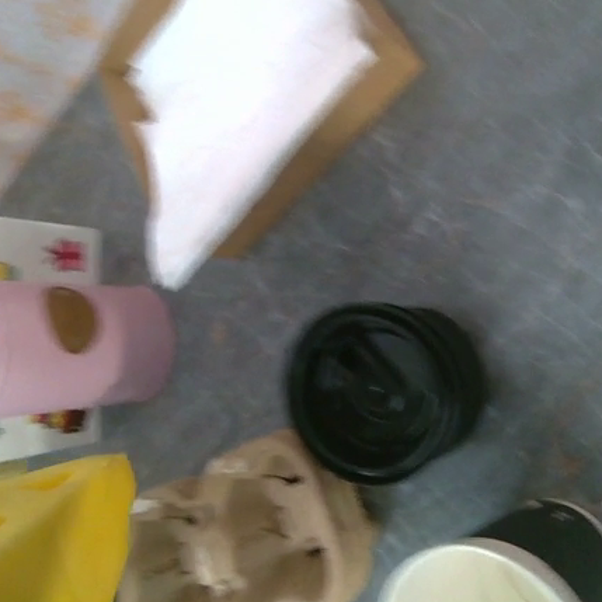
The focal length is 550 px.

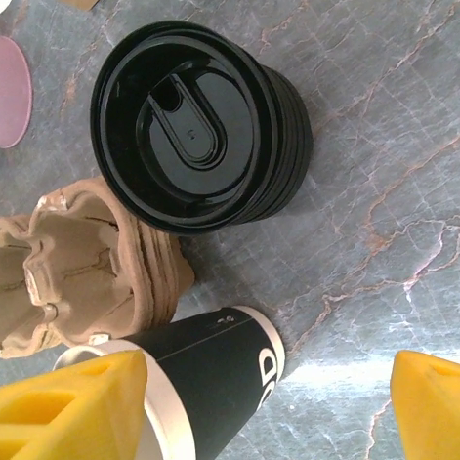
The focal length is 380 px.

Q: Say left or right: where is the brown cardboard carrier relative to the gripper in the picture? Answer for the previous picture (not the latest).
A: right
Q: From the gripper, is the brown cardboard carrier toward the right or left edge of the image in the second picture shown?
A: left
